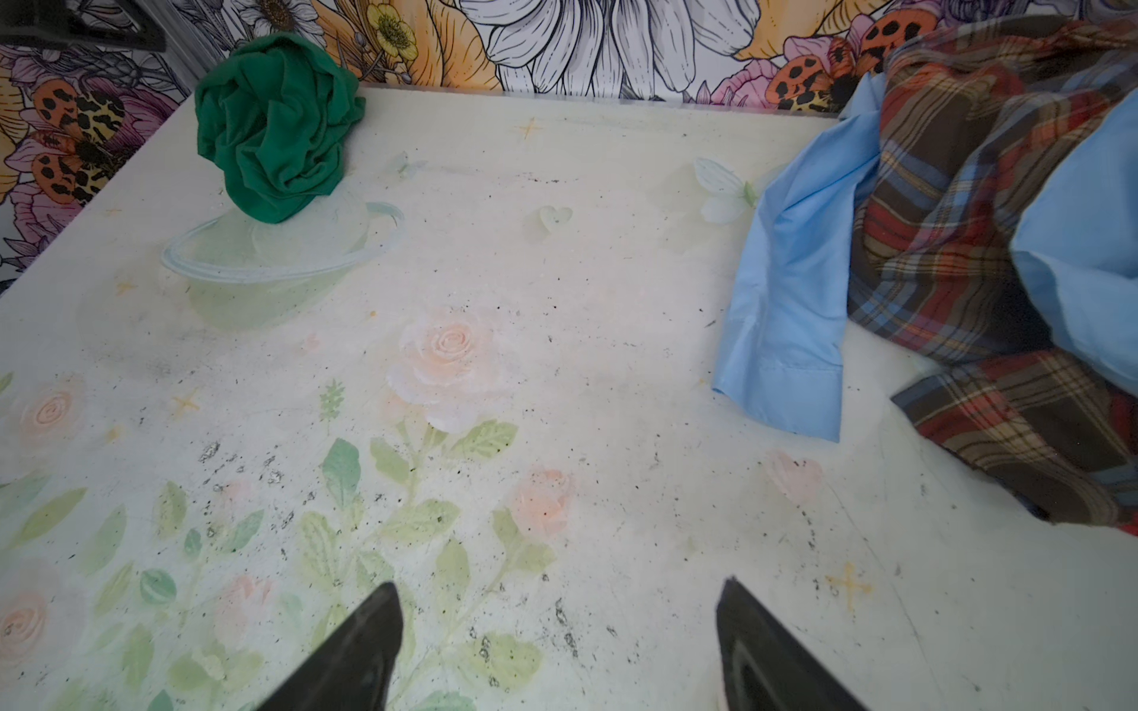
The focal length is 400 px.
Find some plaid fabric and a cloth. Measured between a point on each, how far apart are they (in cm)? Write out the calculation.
Plaid fabric: at (997, 95), depth ≈ 26.0 cm
Cloth: at (278, 107), depth ≈ 40.3 cm
Gap across the image ≈ 57.4 cm
Depth gap = 40.3 − 26.0 = 14.3 cm
Straight-line distance = √(gap across the image² + depth gap²) = √(57.4² + 14.3²) = 59.2 cm
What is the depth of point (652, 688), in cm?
23.7
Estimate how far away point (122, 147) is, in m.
0.563
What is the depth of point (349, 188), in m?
0.453
